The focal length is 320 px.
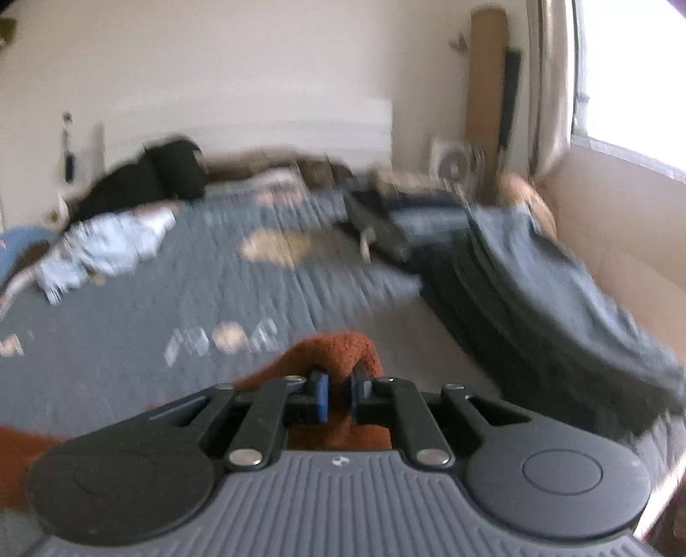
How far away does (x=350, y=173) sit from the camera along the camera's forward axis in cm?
156.1

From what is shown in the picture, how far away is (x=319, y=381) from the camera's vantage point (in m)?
0.100

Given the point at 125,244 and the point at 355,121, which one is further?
the point at 355,121

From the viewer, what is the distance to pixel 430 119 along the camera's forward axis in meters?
1.737

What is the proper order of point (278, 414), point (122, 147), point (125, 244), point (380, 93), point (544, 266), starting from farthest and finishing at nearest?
point (380, 93) → point (122, 147) → point (125, 244) → point (544, 266) → point (278, 414)

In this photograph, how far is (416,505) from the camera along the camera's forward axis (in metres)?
0.043

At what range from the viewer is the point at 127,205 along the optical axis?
1.102 meters

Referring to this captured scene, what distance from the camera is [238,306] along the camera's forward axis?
609 mm

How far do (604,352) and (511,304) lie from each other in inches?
6.72

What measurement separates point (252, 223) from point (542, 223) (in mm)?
1145

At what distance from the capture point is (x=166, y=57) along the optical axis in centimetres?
121.7

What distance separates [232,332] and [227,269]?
25.4cm

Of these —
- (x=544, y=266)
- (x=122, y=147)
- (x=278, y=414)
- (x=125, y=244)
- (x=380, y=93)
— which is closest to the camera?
(x=278, y=414)

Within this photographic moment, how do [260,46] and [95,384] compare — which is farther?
[260,46]

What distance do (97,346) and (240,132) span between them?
1414 mm

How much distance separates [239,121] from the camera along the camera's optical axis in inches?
58.12

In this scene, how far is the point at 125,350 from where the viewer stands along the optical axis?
18.00 inches

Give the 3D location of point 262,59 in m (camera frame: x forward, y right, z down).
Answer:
(1.382, -0.423, -1.254)

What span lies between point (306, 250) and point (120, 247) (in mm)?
528

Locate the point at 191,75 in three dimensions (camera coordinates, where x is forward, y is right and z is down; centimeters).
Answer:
(131.7, -80.9, -116.5)

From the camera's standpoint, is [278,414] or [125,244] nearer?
[278,414]

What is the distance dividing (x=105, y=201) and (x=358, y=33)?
1.615m

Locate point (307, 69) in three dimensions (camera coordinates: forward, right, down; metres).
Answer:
(1.466, -0.182, -1.219)
